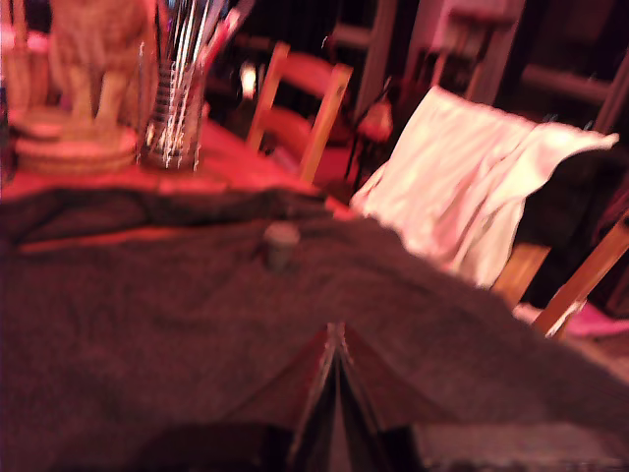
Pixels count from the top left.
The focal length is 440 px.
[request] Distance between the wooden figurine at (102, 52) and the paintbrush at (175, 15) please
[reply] 16.5 cm
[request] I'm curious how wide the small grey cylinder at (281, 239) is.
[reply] 3.0 cm
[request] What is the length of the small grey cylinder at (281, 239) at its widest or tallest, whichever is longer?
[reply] 5.1 cm
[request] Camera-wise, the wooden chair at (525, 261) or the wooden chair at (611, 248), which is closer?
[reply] the wooden chair at (525, 261)
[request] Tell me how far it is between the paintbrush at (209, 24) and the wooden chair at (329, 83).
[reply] 33.2 cm
